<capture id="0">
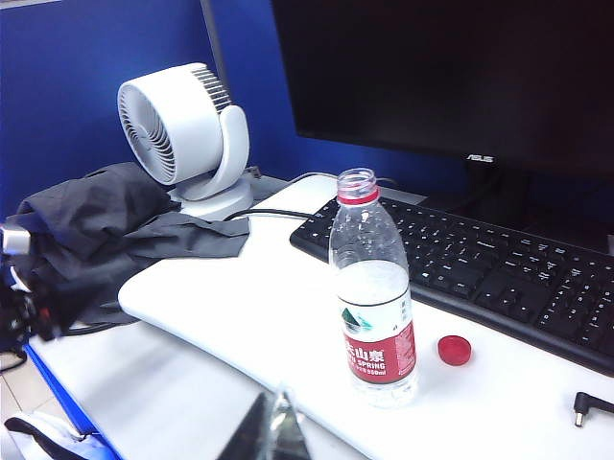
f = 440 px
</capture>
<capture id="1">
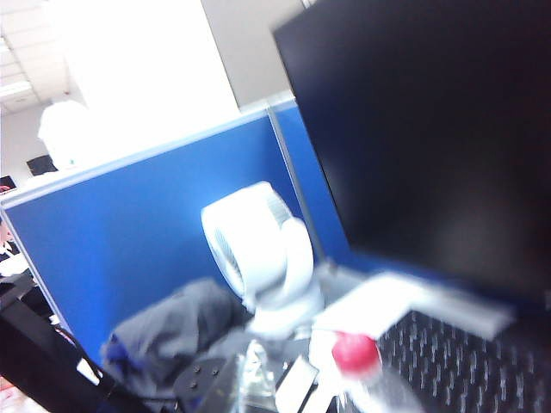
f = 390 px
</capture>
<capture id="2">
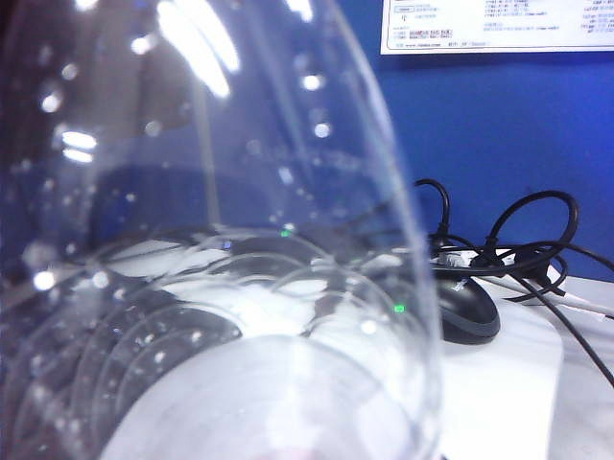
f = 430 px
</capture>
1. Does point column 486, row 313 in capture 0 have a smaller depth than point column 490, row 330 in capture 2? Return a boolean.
false
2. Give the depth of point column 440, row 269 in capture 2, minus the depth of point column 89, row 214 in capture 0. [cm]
-36.0 cm
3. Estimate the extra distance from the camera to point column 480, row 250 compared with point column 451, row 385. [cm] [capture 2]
about 12.0 cm
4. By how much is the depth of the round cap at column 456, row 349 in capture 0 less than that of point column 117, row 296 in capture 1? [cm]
36.4 cm
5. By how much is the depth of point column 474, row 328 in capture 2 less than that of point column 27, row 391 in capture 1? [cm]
7.1 cm
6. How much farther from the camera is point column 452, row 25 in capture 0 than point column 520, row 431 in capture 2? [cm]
24.2 cm
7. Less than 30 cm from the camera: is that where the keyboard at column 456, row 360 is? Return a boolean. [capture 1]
false
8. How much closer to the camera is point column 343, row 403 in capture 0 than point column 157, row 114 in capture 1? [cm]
129.3 cm
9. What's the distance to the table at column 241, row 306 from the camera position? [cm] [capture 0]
about 56.5 cm
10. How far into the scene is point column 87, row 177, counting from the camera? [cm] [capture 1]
about 76.6 cm
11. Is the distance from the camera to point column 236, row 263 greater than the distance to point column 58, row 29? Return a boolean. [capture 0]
false
